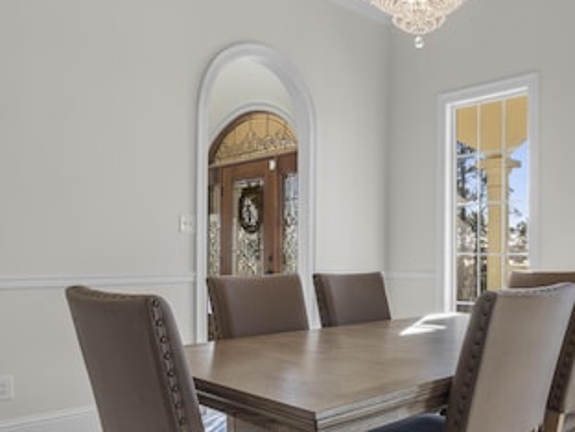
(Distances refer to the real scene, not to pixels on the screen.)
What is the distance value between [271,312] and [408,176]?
2.68m

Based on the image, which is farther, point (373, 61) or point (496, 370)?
point (373, 61)

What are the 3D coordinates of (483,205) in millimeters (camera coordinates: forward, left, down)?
(4525, -1551, -78)

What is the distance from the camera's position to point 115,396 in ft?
4.79

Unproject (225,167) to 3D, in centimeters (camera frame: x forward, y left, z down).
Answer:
(741, 72, -58)

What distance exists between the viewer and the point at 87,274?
3.44 m

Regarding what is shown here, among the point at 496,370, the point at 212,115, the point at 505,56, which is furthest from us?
the point at 212,115

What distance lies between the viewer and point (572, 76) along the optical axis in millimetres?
3880

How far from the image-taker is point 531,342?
1.52 meters

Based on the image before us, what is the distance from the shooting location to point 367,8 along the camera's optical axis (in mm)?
4948

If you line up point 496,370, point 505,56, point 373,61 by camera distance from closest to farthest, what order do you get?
1. point 496,370
2. point 505,56
3. point 373,61

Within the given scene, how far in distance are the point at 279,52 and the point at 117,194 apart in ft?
5.34

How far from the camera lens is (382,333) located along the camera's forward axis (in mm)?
2443

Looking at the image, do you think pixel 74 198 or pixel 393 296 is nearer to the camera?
pixel 74 198

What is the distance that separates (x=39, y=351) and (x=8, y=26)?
5.47ft

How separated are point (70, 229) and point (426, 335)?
207cm

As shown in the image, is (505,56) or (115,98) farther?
(505,56)

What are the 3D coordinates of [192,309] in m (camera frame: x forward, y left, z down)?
(3.84, 0.59, 0.60)

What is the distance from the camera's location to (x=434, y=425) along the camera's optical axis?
1.85 m

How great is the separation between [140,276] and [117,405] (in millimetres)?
2216

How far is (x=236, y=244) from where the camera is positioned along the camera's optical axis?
286 inches

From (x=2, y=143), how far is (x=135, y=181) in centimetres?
72

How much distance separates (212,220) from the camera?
7.66m
